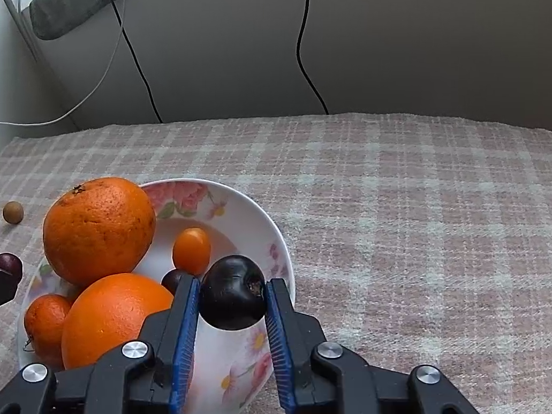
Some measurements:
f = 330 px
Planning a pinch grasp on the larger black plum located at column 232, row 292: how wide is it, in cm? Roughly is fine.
around 2 cm

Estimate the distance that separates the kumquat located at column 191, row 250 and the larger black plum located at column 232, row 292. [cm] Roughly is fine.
around 9 cm

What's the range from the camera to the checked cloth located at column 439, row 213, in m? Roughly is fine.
around 0.19 m

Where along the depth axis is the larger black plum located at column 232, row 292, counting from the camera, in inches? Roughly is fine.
around 4 in

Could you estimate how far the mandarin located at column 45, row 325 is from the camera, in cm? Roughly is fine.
around 15 cm

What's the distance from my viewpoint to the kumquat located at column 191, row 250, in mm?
around 192 mm

